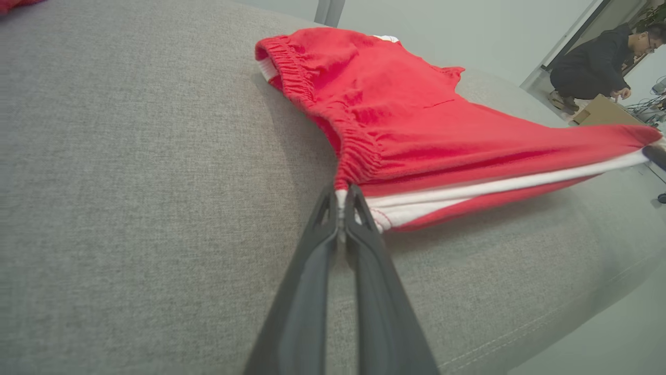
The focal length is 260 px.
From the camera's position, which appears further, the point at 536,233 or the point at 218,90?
the point at 536,233

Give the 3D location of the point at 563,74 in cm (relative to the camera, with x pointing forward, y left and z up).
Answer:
(223.4, -208.7, 93.0)

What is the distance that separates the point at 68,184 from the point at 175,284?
0.246ft

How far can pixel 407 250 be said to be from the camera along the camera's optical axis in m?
0.170

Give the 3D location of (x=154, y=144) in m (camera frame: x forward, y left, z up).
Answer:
(0.148, 0.107, 0.019)

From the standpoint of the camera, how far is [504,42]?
0.948 metres

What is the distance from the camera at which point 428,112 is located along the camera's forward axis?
24.4 cm

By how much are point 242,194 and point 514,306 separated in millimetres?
208

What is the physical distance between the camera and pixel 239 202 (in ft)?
0.479

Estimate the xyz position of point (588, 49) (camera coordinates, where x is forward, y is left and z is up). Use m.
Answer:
(2.021, -2.130, 1.065)

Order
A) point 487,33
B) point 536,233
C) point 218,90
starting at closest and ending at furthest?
point 218,90, point 536,233, point 487,33

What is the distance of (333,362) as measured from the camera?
122 mm

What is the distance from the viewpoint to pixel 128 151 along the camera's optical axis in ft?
0.461

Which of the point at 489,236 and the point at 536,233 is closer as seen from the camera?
the point at 489,236

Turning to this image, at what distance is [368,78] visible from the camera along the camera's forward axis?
9.52 inches

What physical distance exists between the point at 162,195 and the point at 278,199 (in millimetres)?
62

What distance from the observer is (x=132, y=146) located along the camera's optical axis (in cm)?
14.3

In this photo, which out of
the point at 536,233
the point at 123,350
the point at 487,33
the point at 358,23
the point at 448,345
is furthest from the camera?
the point at 487,33

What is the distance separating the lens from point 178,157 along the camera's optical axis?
14.9cm

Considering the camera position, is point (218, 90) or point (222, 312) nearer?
point (222, 312)

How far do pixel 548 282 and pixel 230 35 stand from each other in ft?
1.230

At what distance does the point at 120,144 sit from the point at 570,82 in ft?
10.359

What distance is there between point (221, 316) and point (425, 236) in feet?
0.451
